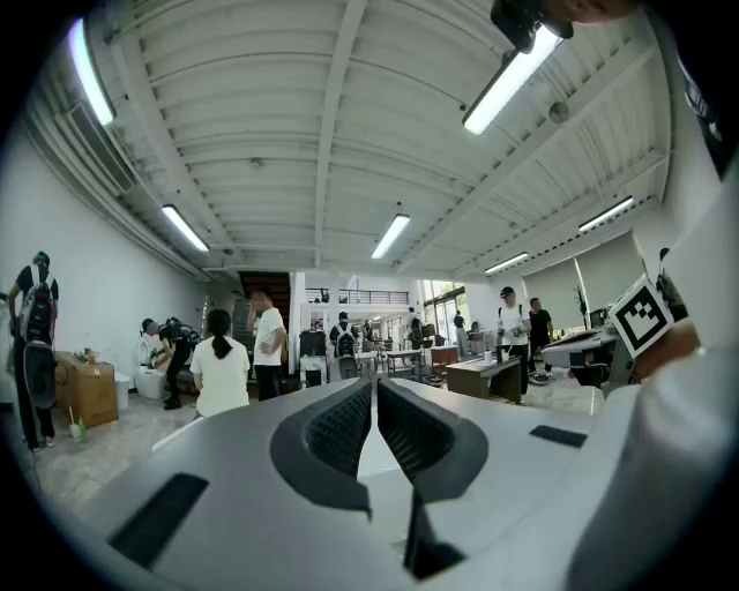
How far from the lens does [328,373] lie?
3.121m

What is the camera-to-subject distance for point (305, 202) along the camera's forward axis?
2.020m

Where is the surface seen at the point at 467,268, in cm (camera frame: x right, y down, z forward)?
(251.4, -69.9, 425.0)

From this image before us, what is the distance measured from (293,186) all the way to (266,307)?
4.652 ft

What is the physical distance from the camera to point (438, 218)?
8.051 ft

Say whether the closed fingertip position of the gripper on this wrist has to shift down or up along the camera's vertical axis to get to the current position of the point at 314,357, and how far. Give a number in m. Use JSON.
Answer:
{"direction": "down", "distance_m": 1.045}

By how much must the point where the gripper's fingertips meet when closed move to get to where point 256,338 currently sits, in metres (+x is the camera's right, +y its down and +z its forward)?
(-1.216, 0.411, 1.508)

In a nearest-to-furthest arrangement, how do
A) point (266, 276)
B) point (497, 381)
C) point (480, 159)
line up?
1. point (480, 159)
2. point (497, 381)
3. point (266, 276)

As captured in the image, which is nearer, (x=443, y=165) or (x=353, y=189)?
(x=443, y=165)

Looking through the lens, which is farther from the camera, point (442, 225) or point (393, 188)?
point (442, 225)

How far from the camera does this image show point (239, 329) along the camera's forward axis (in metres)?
3.049

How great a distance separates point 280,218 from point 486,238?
3642 mm

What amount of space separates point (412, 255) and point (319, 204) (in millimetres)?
2058

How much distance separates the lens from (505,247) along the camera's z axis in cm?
324.2

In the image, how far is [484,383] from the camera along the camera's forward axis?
1.346m

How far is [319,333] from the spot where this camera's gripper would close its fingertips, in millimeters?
3591

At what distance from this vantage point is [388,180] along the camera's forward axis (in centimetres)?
176.8

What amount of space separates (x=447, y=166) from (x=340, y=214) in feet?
4.906

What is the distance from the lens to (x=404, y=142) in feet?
4.279

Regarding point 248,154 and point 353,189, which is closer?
point 248,154

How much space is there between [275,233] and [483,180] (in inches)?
122.32

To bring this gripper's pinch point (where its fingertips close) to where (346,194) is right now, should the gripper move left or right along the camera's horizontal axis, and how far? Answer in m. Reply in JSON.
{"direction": "left", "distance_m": 0.312}

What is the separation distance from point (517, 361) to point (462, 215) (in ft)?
6.421

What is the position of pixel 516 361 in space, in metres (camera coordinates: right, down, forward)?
(1.609, 0.747, 1.541)

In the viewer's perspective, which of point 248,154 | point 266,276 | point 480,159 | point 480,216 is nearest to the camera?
point 248,154

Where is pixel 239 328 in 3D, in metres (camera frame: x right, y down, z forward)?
(-2.712, 0.692, 3.056)

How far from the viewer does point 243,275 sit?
348.3 centimetres
